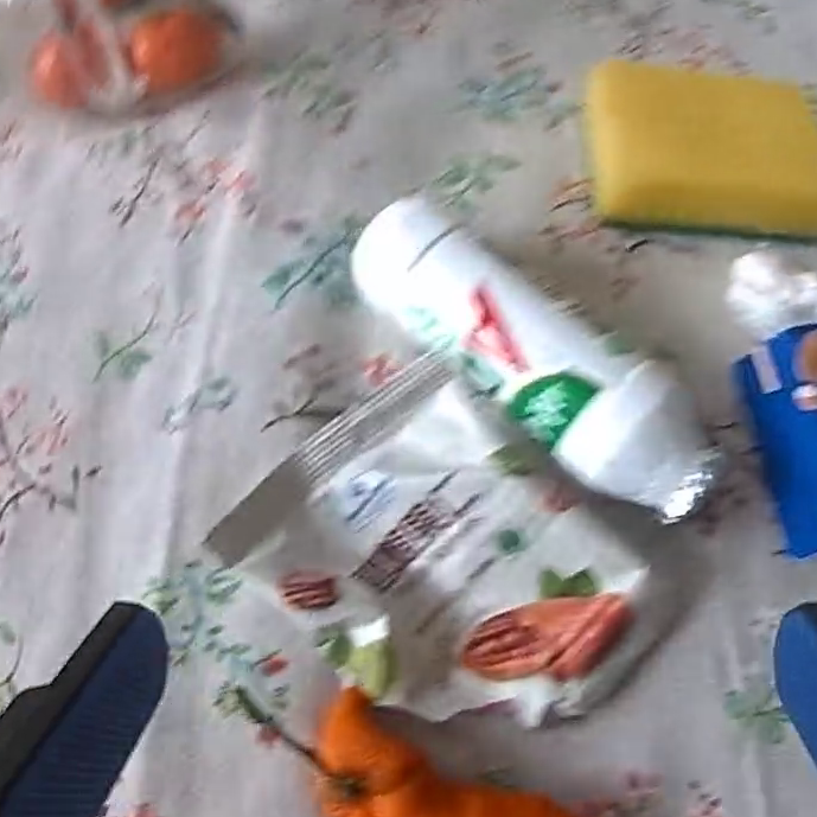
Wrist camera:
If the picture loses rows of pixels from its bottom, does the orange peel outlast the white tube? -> No
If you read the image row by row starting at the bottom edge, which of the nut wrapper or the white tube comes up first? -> The nut wrapper
